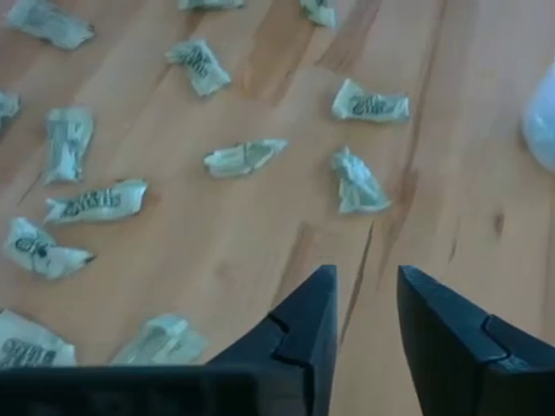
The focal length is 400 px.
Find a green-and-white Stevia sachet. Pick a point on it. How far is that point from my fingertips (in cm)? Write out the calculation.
Where the fingertips would meet: at (376, 286), depth ≈ 10.9 cm
Green-and-white Stevia sachet: at (357, 104), depth ≈ 29.7 cm
Ahead = object depth - fingertip depth = 29.7 - 10.9 = 18.8 cm
Right of the fingertips ≈ 0.5 cm
Down from the fingertips ≈ -10.3 cm
Total distance = √(ahead² + right² + down²) = √(18.8² + 0.5² + (-10.3)²) = 21.4 cm
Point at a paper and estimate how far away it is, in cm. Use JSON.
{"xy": [19, 344], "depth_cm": 20.7}
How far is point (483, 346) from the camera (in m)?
0.07
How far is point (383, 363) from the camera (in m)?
0.23
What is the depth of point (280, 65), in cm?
30.7
